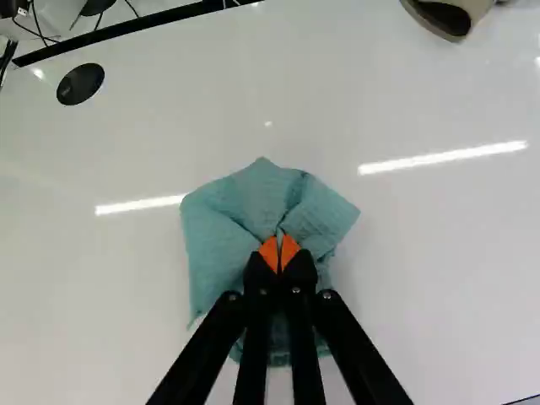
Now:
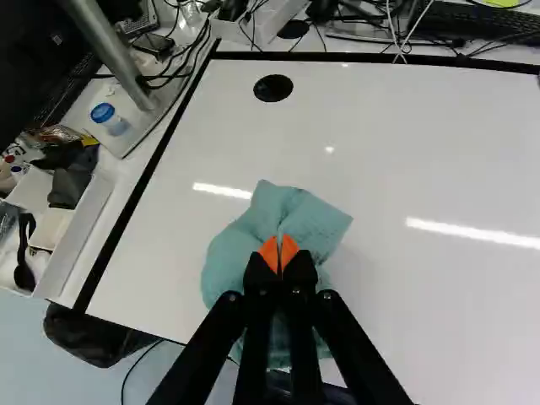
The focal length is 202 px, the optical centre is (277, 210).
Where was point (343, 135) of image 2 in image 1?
[167, 122]
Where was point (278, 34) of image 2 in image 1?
[81, 12]
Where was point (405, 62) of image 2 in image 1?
[237, 3]
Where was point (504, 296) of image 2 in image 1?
[371, 273]
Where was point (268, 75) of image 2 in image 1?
[72, 69]
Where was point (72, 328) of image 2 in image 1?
out of view
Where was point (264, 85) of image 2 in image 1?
[69, 85]
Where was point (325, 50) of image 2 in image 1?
[137, 15]
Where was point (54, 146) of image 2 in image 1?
out of view
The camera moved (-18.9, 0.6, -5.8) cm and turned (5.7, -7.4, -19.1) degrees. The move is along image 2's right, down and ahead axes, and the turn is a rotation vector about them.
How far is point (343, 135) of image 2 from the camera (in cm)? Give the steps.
Same point in image 1: (167, 122)
Lens distortion: small
With the camera's turn undone = (167, 122) rotated by (-5.7, 7.4, 19.1) degrees = (230, 124)
Shift in x = 230 − 343 = -113 px
Pixels from centre = 230 − 277 = -47 px
Depth = (focal length × move right − pixels from centre × move ahead) ÷ shift = (202 × (-18.9) − (-47) × (-5.8)) ÷ (-113) = (-3817.8 − 272.6) ÷ (-113) = -4090.4 ÷ (-113) = 36.2 cm
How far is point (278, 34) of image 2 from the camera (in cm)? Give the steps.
Same point in image 1: (81, 12)
Lens distortion: too large to triangulate
Estimated depth ≈ 49.3 cm
